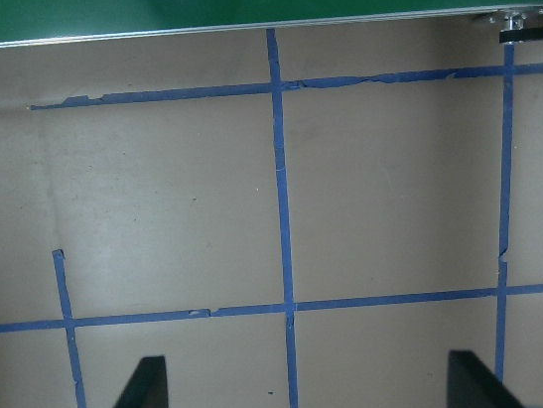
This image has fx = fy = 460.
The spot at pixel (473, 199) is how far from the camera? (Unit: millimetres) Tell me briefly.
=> I'd say 495 mm.
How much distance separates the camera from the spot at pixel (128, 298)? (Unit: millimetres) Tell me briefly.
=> I'd say 512 mm.
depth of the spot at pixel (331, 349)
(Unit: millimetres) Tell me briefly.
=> Its depth is about 529 mm.
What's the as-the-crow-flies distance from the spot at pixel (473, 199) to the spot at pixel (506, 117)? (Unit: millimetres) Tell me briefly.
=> The distance is about 91 mm.
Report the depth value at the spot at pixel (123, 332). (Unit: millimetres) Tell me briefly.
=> Around 520 mm.
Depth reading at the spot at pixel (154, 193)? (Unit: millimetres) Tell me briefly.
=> About 487 mm from the camera.
